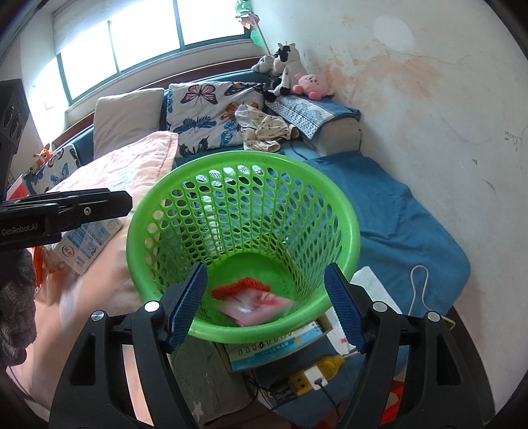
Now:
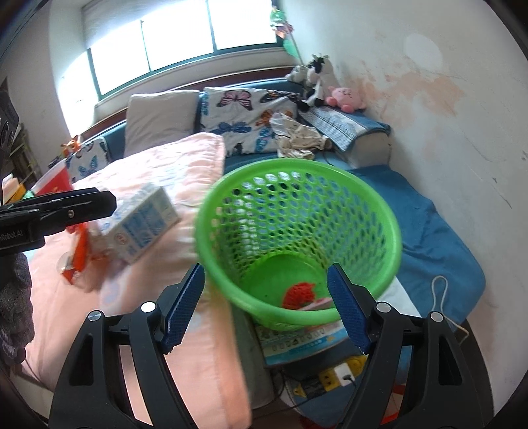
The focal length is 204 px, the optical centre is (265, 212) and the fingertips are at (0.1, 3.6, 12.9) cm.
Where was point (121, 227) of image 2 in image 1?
[66, 240]
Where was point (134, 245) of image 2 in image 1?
[81, 256]
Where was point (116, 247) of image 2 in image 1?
[66, 259]
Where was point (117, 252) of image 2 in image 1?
[68, 264]
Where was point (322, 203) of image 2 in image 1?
[281, 197]
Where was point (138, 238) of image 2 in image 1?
[84, 249]
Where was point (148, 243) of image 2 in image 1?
[94, 253]
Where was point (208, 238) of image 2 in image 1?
[143, 246]
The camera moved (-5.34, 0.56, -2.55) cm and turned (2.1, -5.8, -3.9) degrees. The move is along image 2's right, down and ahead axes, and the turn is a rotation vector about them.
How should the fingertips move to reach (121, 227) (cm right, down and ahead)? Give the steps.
In image 1: (66, 240)
Lens distortion: too large to triangulate
Depth ≈ 21.0 cm
Right of the camera ≈ -18.2 cm
Down from the camera ≈ 1.9 cm
From the fingertips = (right, down, depth) − fingertips = (-18.2, 1.9, 21.0) − (0.1, 3.6, 12.9) = (-18.3, -1.7, 8.1) cm
Between the fingers? no
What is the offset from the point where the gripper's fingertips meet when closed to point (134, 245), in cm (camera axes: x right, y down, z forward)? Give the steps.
In image 1: (81, 256)
Lens distortion: too large to triangulate
Depth ≈ 23.1 cm
Right of the camera ≈ -17.8 cm
Down from the camera ≈ 4.4 cm
From the fingertips = (right, down, depth) − fingertips = (-17.8, 4.4, 23.1) − (0.1, 3.6, 12.9) = (-17.9, 0.8, 10.2) cm
Between the fingers? no
